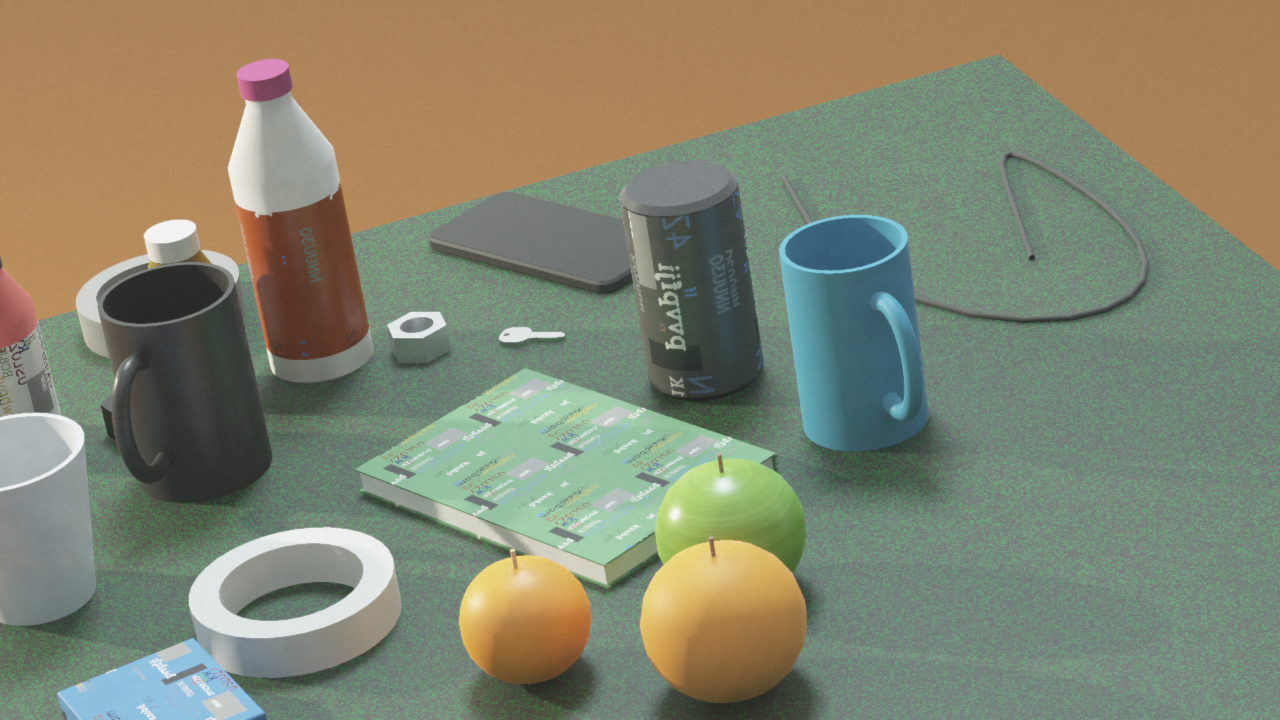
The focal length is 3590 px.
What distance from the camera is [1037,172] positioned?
7.263ft

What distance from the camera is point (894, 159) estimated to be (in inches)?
89.00

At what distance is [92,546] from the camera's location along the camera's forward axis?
1.913m

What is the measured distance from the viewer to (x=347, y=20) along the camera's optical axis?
4769mm

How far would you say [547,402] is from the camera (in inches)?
79.01

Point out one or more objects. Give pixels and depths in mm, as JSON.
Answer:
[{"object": "phone", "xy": [541, 241], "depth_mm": 2209}, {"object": "can", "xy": [692, 280], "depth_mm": 1973}]

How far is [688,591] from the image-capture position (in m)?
1.702

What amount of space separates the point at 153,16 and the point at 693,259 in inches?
119.15

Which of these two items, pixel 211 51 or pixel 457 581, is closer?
pixel 457 581

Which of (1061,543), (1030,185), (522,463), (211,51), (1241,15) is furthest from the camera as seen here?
(211,51)

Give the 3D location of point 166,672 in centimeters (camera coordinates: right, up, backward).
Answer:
(-23.5, -15.5, -178.2)

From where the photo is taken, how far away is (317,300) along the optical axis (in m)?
2.079

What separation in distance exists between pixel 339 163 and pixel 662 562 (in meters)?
2.591

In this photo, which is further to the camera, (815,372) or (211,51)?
(211,51)

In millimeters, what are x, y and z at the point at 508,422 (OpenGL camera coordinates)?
(-73, -35, -1992)

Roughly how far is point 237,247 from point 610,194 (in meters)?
1.957

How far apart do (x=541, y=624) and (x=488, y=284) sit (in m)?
0.477

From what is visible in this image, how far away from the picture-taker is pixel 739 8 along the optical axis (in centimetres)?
461.0
